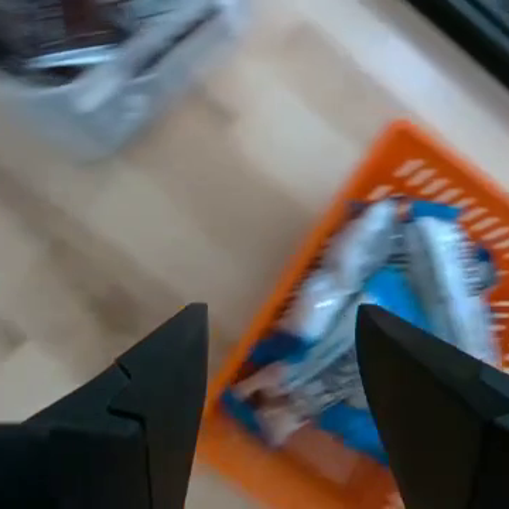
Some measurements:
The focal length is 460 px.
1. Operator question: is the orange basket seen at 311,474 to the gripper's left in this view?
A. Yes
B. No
B
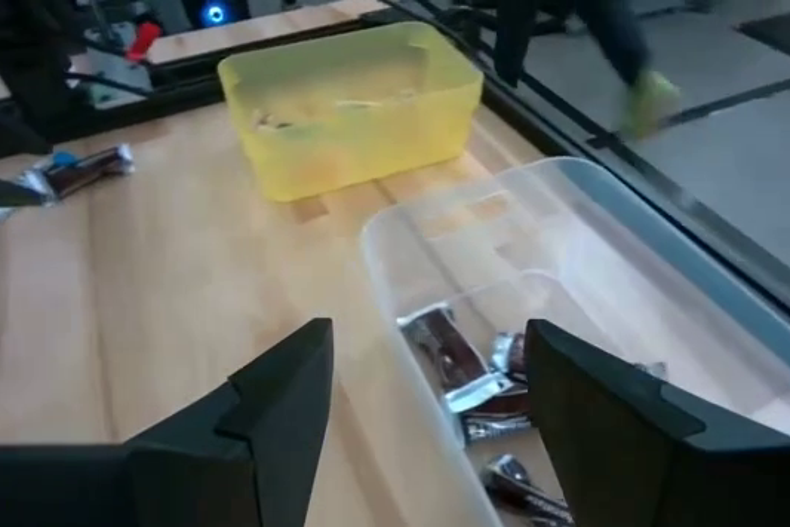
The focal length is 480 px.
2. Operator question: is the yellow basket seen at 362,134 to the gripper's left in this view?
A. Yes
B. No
A
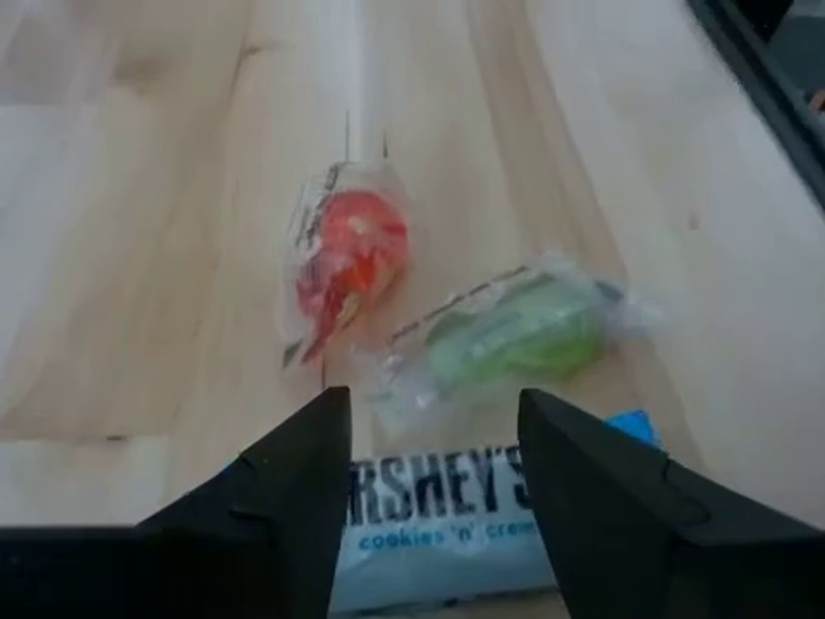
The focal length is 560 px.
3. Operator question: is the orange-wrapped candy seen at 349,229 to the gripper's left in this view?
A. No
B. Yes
B
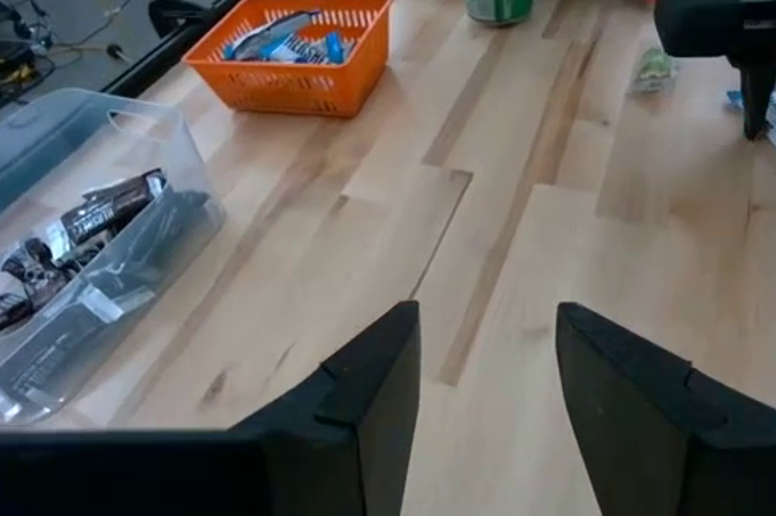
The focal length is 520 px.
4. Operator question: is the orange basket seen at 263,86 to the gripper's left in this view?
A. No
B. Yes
B
